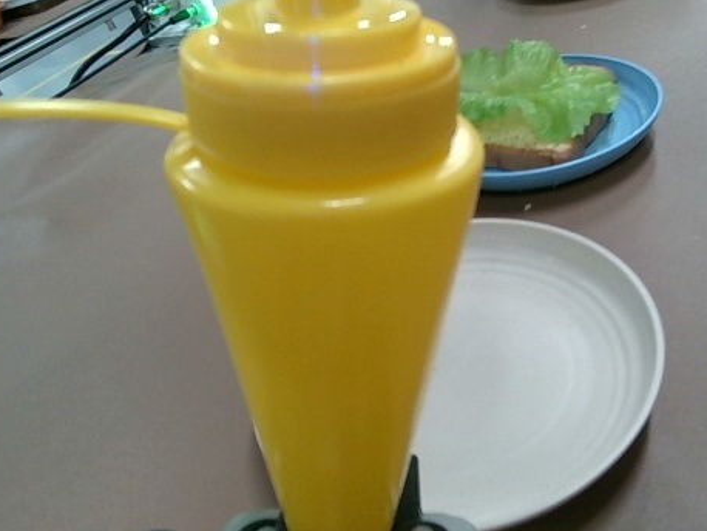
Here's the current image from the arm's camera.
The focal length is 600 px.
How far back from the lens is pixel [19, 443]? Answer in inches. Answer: The camera sees pixel [19, 443] at a depth of 13.7 in.
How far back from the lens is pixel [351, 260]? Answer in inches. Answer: The camera sees pixel [351, 260] at a depth of 3.5 in.
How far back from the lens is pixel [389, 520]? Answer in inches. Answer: The camera sees pixel [389, 520] at a depth of 4.7 in.
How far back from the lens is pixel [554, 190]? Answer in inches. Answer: The camera sees pixel [554, 190] at a depth of 16.0 in.
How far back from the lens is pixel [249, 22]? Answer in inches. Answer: The camera sees pixel [249, 22] at a depth of 3.3 in.
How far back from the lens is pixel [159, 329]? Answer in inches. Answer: The camera sees pixel [159, 329] at a depth of 15.5 in.
